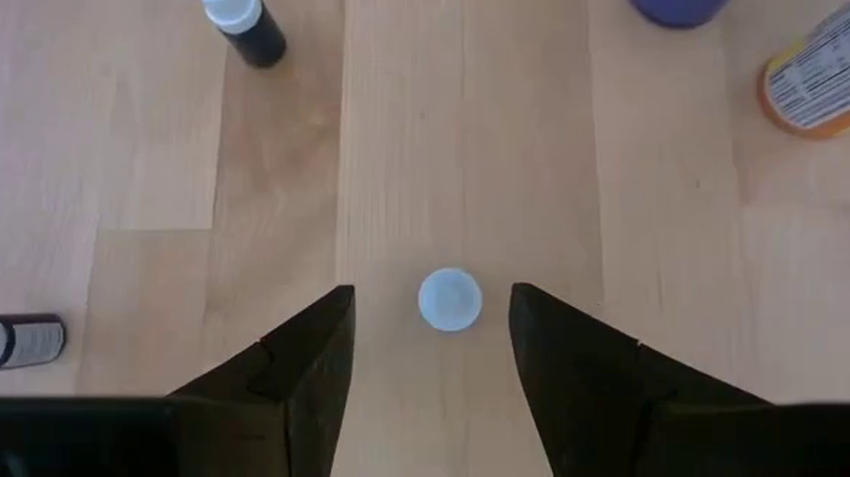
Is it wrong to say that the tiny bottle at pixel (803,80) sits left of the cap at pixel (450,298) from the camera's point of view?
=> Yes.
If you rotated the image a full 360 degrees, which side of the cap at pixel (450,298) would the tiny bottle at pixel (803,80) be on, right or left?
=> Right.
